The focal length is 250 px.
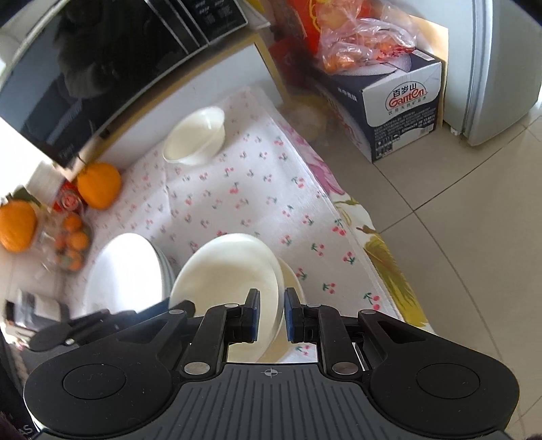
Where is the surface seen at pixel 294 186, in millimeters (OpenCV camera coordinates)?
(26, -54, 282)

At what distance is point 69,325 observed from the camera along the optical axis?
0.488 ft

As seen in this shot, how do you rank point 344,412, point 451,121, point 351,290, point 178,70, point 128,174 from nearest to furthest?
point 344,412 → point 351,290 → point 178,70 → point 128,174 → point 451,121

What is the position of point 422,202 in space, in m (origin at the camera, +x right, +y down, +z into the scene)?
(0.359, -0.075, 0.523)

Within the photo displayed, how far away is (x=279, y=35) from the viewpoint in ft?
1.896

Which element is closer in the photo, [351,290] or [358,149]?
[351,290]

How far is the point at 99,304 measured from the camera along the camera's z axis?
29.8cm

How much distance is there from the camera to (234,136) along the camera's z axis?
37.0cm

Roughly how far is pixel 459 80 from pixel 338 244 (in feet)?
1.813

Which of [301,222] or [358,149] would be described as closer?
[301,222]

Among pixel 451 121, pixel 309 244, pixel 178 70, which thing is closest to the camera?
pixel 309 244

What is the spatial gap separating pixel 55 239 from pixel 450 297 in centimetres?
81.2

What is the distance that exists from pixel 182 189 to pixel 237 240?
0.227m

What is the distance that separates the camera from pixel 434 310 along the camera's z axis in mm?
436

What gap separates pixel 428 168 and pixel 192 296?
0.626 metres

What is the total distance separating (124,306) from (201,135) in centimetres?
29.3

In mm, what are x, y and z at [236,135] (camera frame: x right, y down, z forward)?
(-55, -153, 369)

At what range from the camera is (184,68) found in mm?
400

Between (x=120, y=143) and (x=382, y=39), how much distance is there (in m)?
0.581

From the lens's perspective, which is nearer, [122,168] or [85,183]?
[85,183]

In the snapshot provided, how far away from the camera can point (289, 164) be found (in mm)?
299

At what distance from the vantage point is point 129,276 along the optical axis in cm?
30.6

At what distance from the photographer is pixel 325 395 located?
48mm
